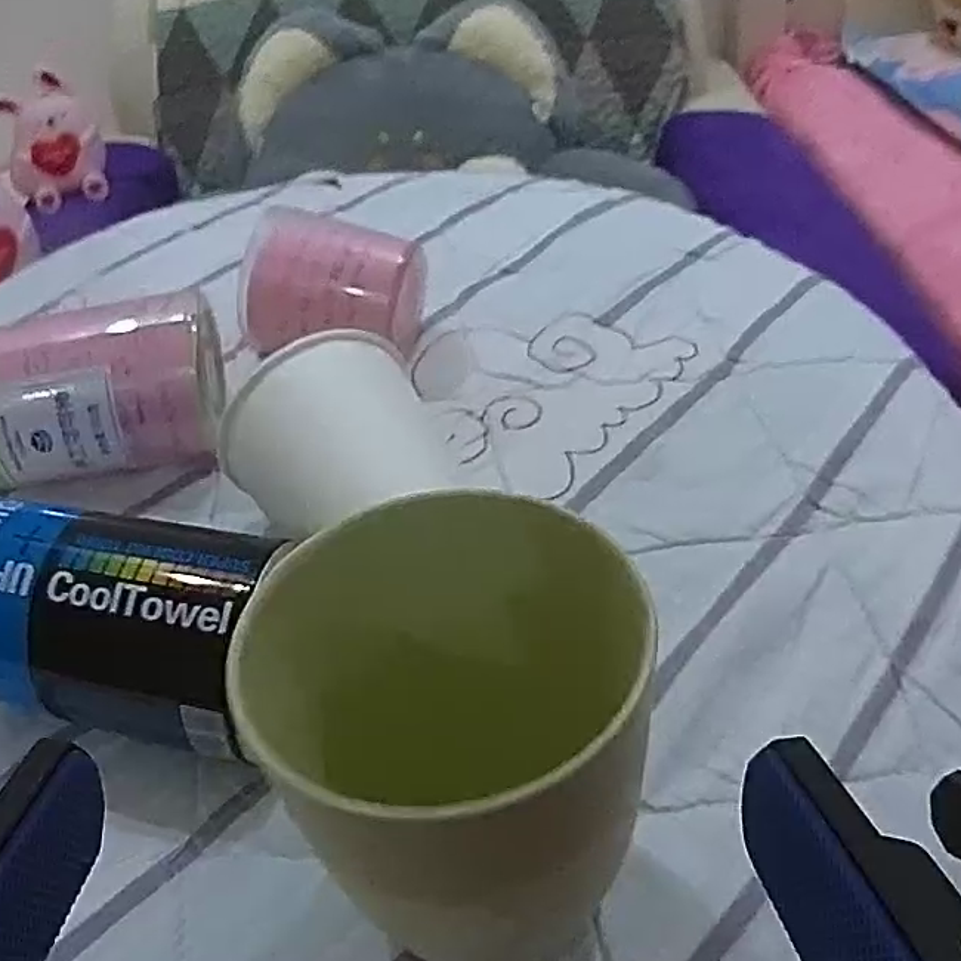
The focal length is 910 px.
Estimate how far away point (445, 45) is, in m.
0.93
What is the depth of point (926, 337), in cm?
65.6
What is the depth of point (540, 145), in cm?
94.0
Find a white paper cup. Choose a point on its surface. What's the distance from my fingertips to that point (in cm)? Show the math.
Where the fingertips would meet: at (414, 737), depth ≈ 13.1 cm
White paper cup: at (326, 432), depth ≈ 27.6 cm
Forward = object depth - fingertip depth = 27.6 - 13.1 = 14.5 cm
Right of the fingertips ≈ -2.7 cm
Down from the fingertips ≈ -5.5 cm
Straight-line distance = √(forward² + right² + down²) = √(14.5² + (-2.7)² + (-5.5)²) = 15.7 cm
